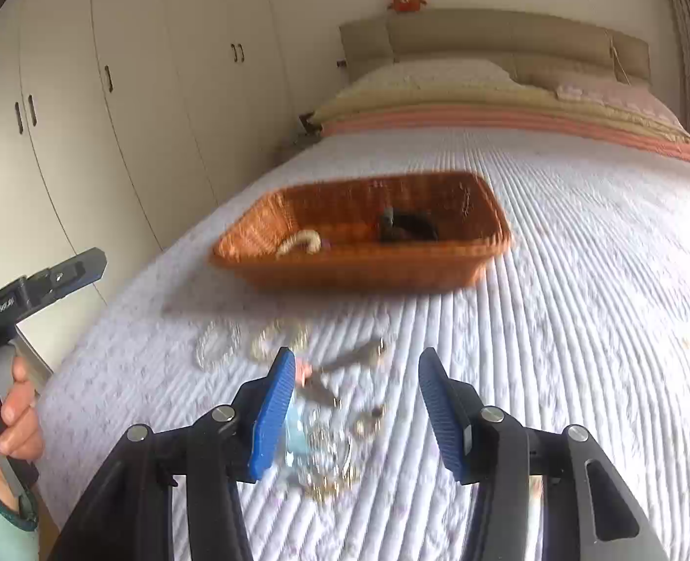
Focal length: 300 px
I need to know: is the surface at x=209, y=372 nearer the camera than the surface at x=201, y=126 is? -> yep
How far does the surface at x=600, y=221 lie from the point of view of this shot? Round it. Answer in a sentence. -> The surface at x=600, y=221 has a depth from the camera of 0.31 metres.
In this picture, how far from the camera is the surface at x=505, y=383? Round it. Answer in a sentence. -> The range from the camera to the surface at x=505, y=383 is 0.18 metres.
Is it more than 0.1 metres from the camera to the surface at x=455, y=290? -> yep
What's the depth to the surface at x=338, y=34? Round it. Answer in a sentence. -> The surface at x=338, y=34 has a depth from the camera of 1.45 metres.
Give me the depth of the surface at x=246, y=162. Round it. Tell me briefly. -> The depth of the surface at x=246, y=162 is 1.57 metres.
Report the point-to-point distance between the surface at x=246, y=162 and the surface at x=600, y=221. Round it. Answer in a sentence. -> In the real scene, the surface at x=246, y=162 and the surface at x=600, y=221 are separated by 1.67 metres, point to point.
